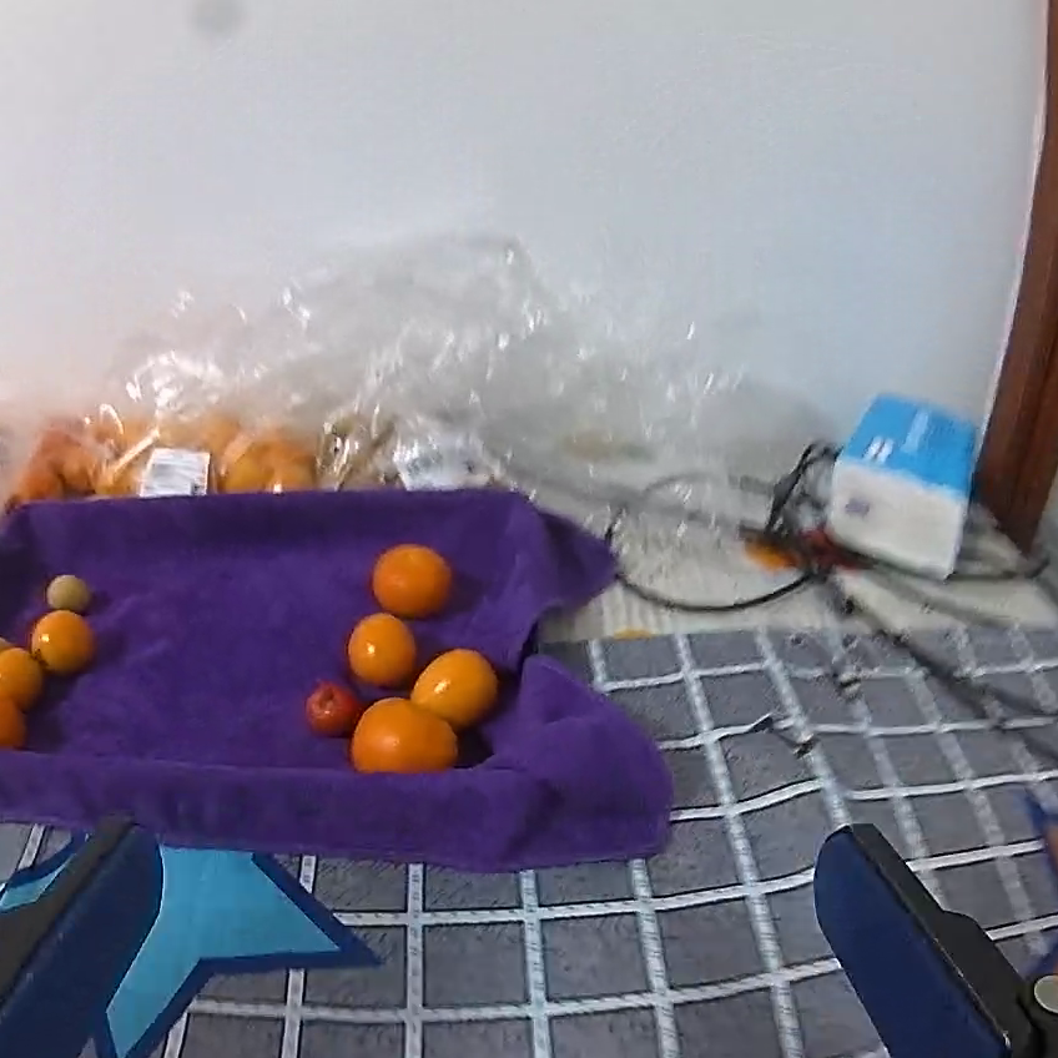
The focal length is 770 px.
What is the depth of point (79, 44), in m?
0.383
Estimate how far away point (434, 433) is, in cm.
46.3
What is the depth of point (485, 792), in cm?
27.4
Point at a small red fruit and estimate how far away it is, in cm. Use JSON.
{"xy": [332, 704], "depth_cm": 32.4}
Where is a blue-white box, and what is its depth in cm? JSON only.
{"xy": [900, 490], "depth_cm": 41.3}
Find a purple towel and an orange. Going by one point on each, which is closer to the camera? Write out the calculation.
Purple towel: pixel (227, 608), depth ≈ 40.2 cm
Orange: pixel (401, 737), depth ≈ 28.8 cm
Compare the depths: 28.8 < 40.2
Closer: orange
